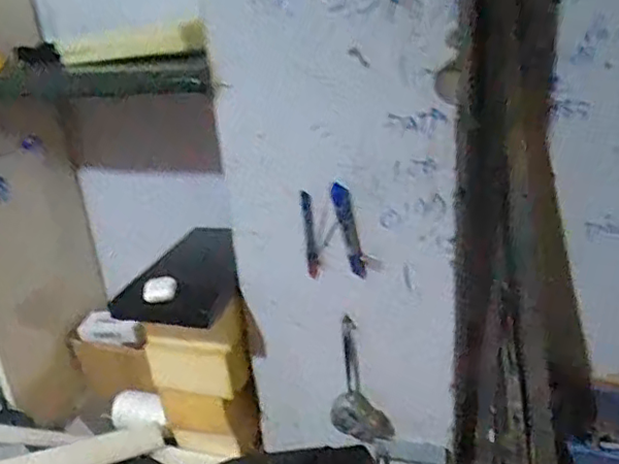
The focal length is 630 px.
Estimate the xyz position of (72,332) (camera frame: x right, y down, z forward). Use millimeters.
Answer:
(-465, 198, 1240)

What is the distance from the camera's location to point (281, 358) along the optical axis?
3.311 feet

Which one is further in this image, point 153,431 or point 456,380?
point 153,431

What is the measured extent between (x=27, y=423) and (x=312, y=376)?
53.5 cm

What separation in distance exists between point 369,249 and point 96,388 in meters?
0.691

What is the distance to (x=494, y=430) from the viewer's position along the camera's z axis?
0.986m

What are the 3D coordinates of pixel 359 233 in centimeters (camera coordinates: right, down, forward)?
(7.0, 0.2, 88.2)

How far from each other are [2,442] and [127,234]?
438 millimetres

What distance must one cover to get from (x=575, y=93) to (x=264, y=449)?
2.481 feet

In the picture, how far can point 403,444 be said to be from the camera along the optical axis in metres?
0.996

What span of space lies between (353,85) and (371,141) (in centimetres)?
7.7

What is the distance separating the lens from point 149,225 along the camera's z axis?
4.139 ft

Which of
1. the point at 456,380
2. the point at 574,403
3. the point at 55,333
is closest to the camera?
the point at 456,380

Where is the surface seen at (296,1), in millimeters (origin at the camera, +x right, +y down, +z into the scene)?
(-15, -277, 758)

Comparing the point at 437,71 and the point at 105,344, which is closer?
the point at 437,71

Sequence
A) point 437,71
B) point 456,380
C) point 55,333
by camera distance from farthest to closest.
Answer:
point 55,333 → point 456,380 → point 437,71

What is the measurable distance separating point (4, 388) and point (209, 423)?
0.385 meters

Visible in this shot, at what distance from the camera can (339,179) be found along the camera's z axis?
2.823 ft

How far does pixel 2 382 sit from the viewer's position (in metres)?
1.117

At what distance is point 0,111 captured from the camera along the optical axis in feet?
3.712

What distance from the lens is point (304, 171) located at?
0.866 metres

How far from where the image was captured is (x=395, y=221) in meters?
0.862

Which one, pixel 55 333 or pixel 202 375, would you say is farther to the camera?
pixel 55 333
